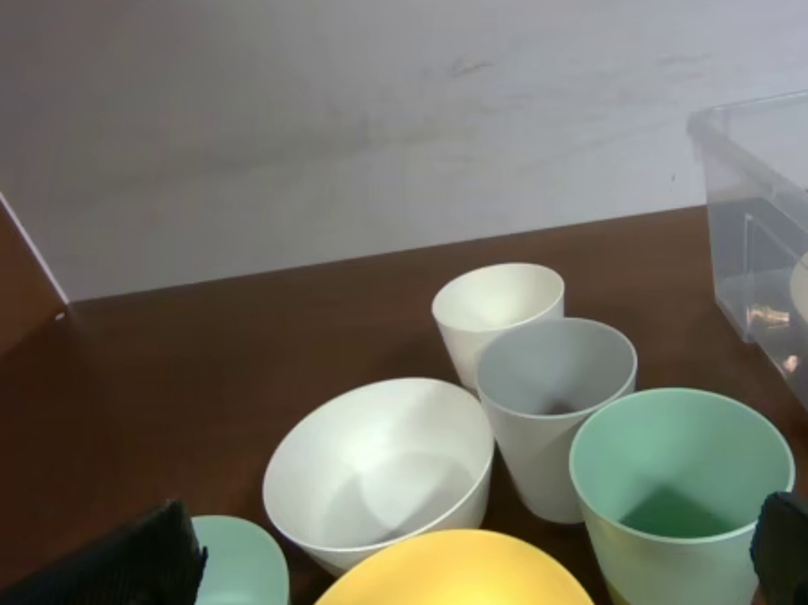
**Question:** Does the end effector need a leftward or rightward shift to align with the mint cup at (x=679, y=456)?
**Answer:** right

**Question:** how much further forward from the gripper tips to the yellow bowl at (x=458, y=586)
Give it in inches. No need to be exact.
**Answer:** ~4 inches

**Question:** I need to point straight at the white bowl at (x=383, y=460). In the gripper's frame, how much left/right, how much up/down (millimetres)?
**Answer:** left 61 millimetres and down 161 millimetres

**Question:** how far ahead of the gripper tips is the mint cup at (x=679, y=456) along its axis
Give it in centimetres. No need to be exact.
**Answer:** ~13 centimetres

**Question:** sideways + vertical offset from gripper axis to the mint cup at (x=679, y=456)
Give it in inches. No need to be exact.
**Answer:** right 3 inches and down 4 inches

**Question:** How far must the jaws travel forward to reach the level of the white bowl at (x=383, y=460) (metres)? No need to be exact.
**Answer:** ~0.21 metres

